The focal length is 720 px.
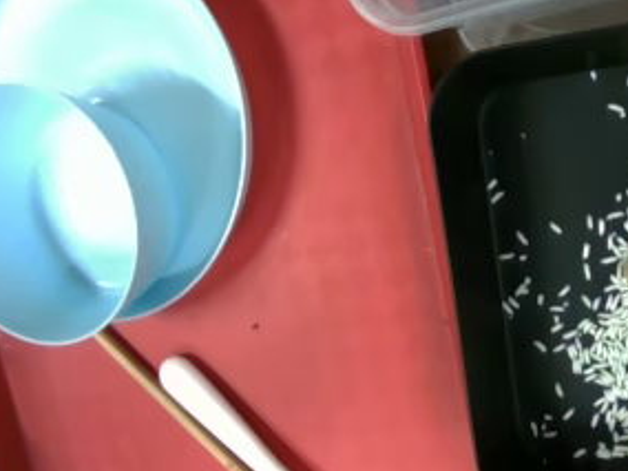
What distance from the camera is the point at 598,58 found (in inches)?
10.45

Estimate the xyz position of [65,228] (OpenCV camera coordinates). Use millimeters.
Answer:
(-125, -3, 399)

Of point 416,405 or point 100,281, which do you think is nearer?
point 416,405

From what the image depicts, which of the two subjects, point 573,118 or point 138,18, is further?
point 138,18

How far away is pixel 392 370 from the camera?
33.1 cm

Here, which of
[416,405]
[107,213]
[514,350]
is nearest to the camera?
[514,350]

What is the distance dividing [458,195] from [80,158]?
203 mm

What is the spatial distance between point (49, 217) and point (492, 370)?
9.63 inches

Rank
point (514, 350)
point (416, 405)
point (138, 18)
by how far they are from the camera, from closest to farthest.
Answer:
point (514, 350) < point (416, 405) < point (138, 18)

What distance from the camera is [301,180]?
0.34 metres

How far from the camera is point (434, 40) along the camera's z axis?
11.73 inches

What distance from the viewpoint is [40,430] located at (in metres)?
0.44

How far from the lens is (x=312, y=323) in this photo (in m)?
0.35

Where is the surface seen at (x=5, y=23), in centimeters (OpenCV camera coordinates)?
(-14.8, -10.4, 38.9)

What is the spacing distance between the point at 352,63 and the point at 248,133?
0.180ft

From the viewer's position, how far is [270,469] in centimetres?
36.0

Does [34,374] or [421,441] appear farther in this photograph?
[34,374]

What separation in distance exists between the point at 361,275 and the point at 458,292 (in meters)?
0.07

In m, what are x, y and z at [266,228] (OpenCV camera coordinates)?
(-0.021, -0.003, 0.349)

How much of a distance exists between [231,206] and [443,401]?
0.13m

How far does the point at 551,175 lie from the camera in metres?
0.29

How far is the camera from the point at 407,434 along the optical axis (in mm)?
333

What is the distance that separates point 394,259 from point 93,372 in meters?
0.19
